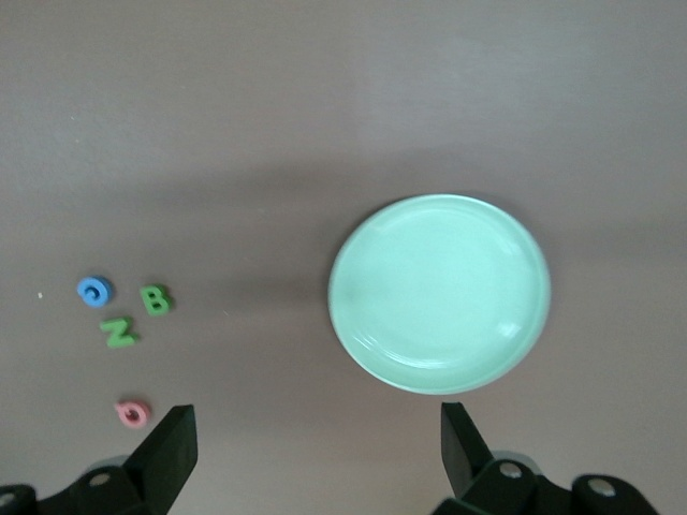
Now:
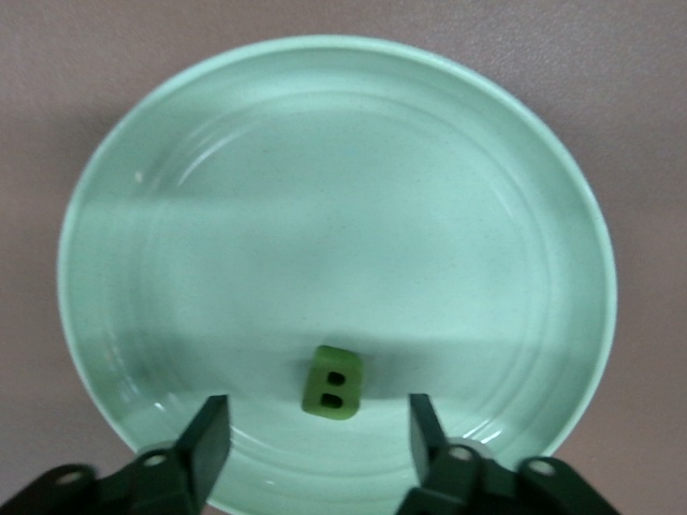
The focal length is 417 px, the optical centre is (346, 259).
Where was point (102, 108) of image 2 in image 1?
[336, 222]
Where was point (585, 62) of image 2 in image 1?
[520, 183]
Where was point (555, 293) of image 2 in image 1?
[524, 270]
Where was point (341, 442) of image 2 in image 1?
[443, 351]
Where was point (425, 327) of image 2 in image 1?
[474, 292]
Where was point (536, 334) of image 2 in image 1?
[520, 288]
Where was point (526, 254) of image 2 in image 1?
[510, 256]
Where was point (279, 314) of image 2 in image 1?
[411, 295]
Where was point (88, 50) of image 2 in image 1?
[332, 202]
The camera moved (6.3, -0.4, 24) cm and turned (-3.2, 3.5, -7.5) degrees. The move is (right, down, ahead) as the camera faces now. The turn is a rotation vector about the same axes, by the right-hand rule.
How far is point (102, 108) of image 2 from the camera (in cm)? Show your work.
Same point in image 1: (336, 222)
Lens distortion: small
Without the rotation = (336, 222) rotated by (3.2, -3.5, 7.5) degrees = (317, 196)
Disparity in x = 317 - 102 = 215 px
Pixels from centre = 317 - 346 = -29 px
Depth = (focal length * move right - pixels from centre * move ahead) / disparity = (417 * 6.3 - (-29) * 24) / 215 = (2627.1 - (-696)) / 215 = 3323.1 / 215 = 15.5 cm
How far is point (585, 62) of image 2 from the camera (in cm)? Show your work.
Same point in image 1: (520, 183)
Lens distortion: small
Without the rotation = (520, 183) rotated by (3.2, -3.5, 7.5) degrees = (502, 182)
Disparity in y = 182 - 62 = 120 px
Pixels from centre = 182 - 259 = -77 px
Depth = (focal length * move down - pixels from centre * move ahead) / disparity = (417 * (-0.4) - (-77) * 24) / 120 = (-166.8 - (-1848)) / 120 = 1681.2 / 120 = 14.0 cm
